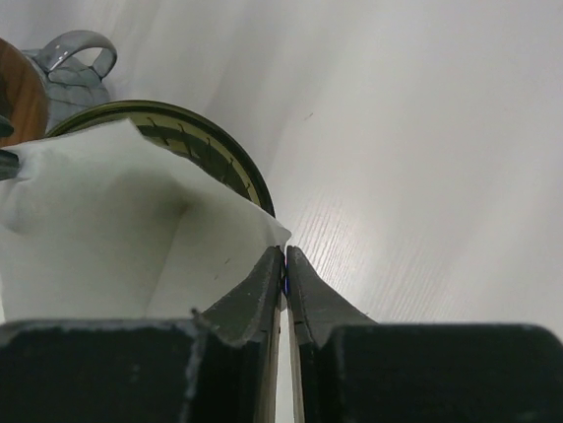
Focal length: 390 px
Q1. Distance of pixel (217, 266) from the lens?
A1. 17.5 cm

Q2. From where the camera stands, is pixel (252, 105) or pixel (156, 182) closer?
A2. Pixel (156, 182)

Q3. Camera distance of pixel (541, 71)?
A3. 36.8 cm

